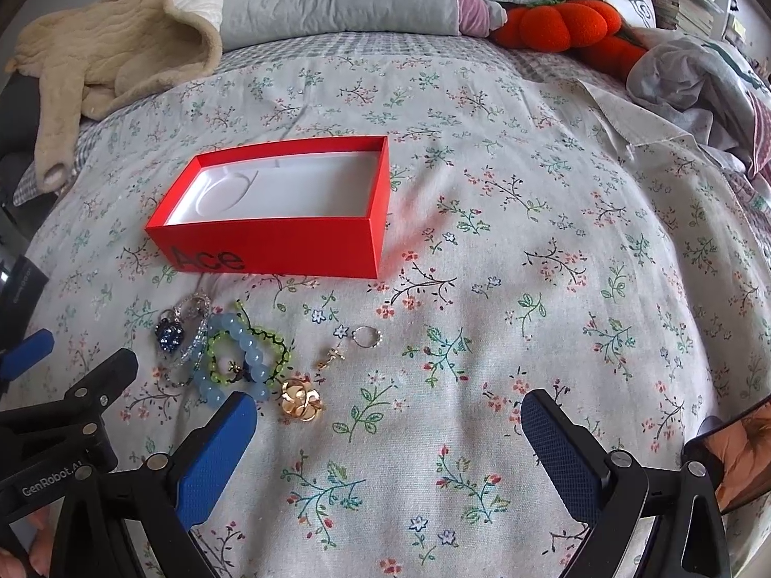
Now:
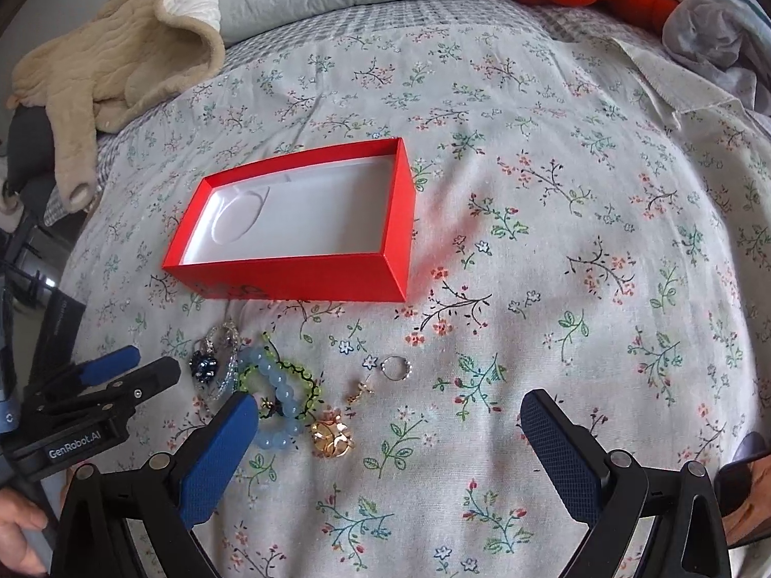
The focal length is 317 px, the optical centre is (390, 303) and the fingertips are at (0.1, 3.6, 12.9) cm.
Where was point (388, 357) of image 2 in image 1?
[359, 327]
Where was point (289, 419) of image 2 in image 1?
[257, 384]
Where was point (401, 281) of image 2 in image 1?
[376, 257]
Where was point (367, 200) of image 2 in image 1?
[351, 185]
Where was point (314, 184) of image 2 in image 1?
[301, 171]
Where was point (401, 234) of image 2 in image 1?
[380, 216]
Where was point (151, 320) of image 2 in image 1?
[118, 291]
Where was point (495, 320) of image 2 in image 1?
[460, 299]
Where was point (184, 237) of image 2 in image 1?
[169, 206]
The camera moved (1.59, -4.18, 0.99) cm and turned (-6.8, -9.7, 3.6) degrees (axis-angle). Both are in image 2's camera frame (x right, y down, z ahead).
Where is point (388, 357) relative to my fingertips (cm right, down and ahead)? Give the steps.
Same point in image 1: (359, 327)
Lens distortion: small
Corrected for the turn = (359, 327) rotated by (6.8, 9.7, -3.6) degrees = (413, 289)
Disparity in y = 289 − 357 = -68 px
Pixels from centre = 289 − 303 = -14 px
Depth = (focal length × move down − pixels from centre × move ahead) / disparity = (317 × (-4.18) − (-14) × 0.99) / (-68) = (-1325.06 − (-13.86)) / (-68) = -1311.2 / (-68) = 19.3 cm
Right of the camera = (x − centre x) × depth / focal length = (388 − 390) × 19.3 / 317 = -0.1 cm
Down from the camera = (y − centre y) × depth / focal length = (357 − 303) × 19.3 / 317 = 3.3 cm
Offset = (right, down, depth) − fingertips = (-0.1, 3.3, 19.3) − (0.1, 3.6, 12.9) = (-0.2, -0.3, 6.4) cm
Between the fingers? no
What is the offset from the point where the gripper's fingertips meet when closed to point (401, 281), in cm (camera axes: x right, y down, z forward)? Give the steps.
Same point in image 1: (376, 257)
Lens distortion: small
Corrected for the turn = (376, 257) rotated by (6.8, 9.7, -3.6) degrees = (426, 217)
Disparity in y = 217 − 281 = -64 px
Pixels from centre = 217 − 303 = -86 px
Depth = (focal length × move down − pixels from centre × move ahead) / disparity = (317 × (-4.18) − (-86) × 0.99) / (-64) = (-1325.06 − (-85.14)) / (-64) = -1239.92 / (-64) = 19.4 cm
Right of the camera = (x − centre x) × depth / focal length = (401 − 390) × 19.4 / 317 = 0.7 cm
Down from the camera = (y − centre y) × depth / focal length = (281 − 303) × 19.4 / 317 = -1.3 cm
Offset = (right, down, depth) − fingertips = (0.7, -1.3, 19.4) − (0.1, 3.6, 12.9) = (0.6, -4.9, 6.5) cm
Between the fingers? no
